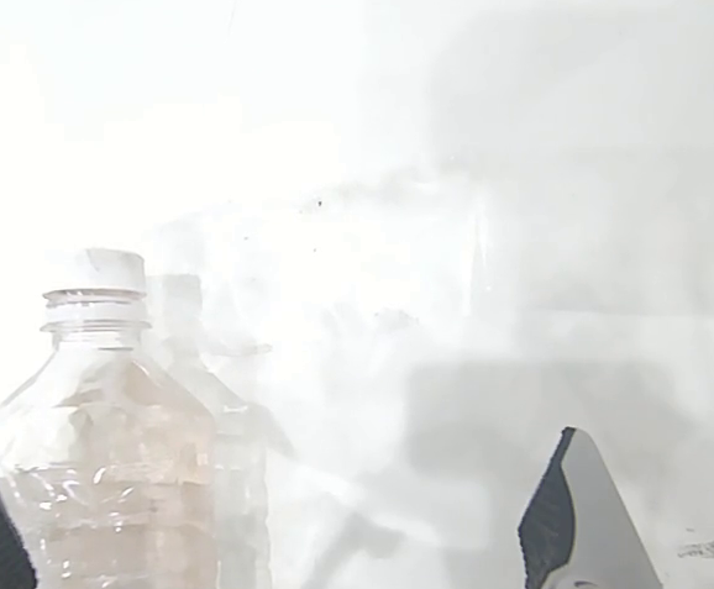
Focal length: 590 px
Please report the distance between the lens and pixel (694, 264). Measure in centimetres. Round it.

Looks like 18 cm.

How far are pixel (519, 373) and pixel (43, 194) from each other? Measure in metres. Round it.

~0.17 m

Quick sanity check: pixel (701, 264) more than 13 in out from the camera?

nope

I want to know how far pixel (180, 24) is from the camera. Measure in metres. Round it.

0.20 m or so.

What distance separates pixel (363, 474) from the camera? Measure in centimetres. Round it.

18 cm.

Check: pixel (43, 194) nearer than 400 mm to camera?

yep

